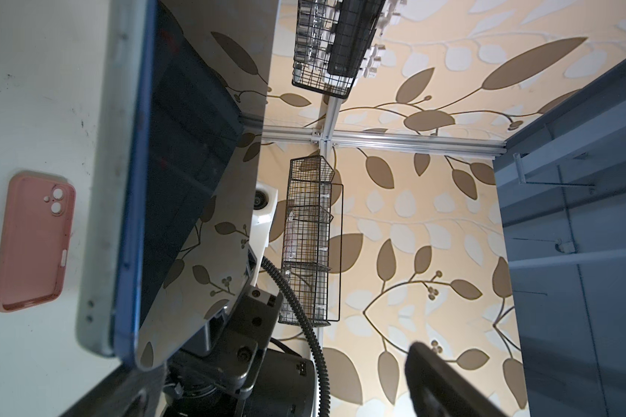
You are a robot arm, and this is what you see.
Which way is the pink phone case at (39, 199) from the gripper, left or right?
Left
Looking down the gripper's axis, how far ahead of the tips is the pink phone case, in centimetres? Write numbers in words.
Twenty-three centimetres
